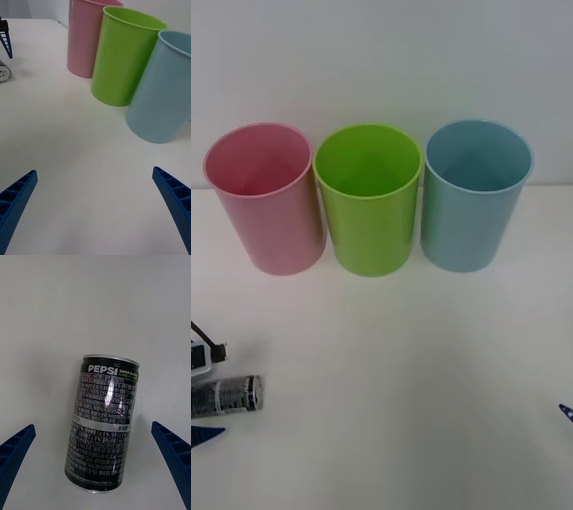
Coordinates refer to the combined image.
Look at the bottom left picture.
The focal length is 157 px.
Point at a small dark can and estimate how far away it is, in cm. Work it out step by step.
Position in the image: (103, 423)
Edge pixels: (90, 491), (112, 356)
Span in pixels = √((112 − 90)² + (491 − 356)²) = 137 px
Real span ≈ 10.3 cm
Distance = focal length × real span / span in pixels = 157 × 10.3 / 137 = 11.8 cm
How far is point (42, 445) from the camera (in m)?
0.168
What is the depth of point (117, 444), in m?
0.121
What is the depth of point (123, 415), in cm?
12.3
